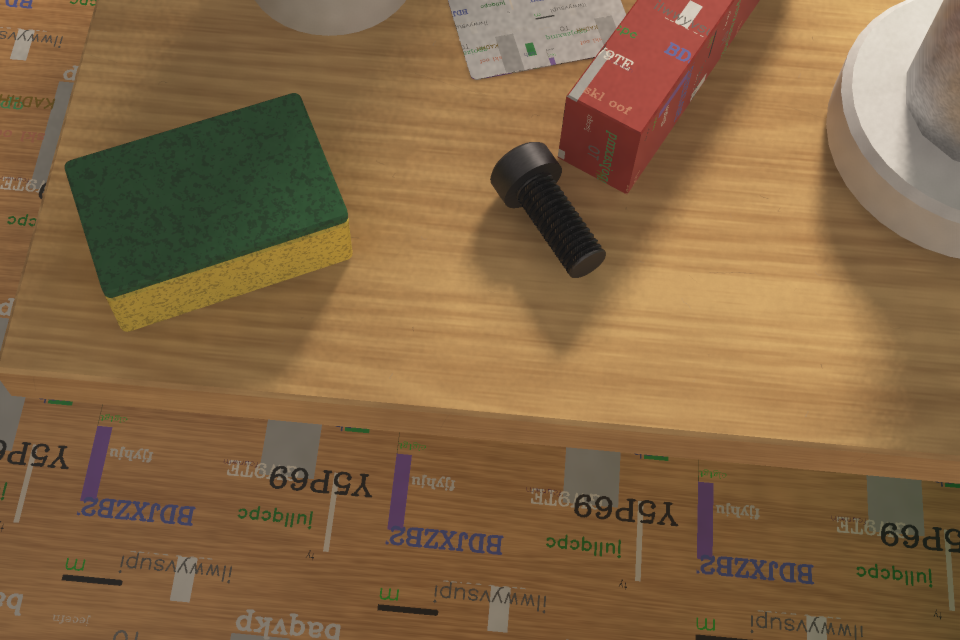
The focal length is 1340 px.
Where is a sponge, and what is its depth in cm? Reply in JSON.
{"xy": [209, 211], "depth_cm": 57.9}
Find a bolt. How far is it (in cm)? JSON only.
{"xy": [547, 205], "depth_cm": 60.4}
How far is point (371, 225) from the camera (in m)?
0.624
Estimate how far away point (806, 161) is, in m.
0.646
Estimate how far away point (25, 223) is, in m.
1.430
